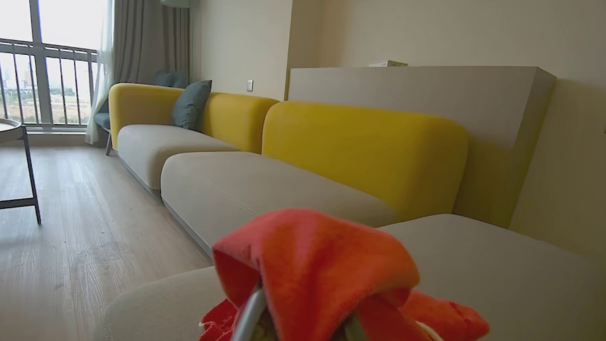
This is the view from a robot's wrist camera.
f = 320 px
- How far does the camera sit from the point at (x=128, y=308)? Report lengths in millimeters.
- ~454 mm
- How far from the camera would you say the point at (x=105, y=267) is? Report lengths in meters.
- ~1.130 m
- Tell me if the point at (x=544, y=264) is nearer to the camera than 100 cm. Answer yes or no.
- yes
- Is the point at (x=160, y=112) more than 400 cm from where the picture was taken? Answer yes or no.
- no
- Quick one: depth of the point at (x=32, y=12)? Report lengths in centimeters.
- ~266.5 cm
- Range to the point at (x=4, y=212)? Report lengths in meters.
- ~1.452 m
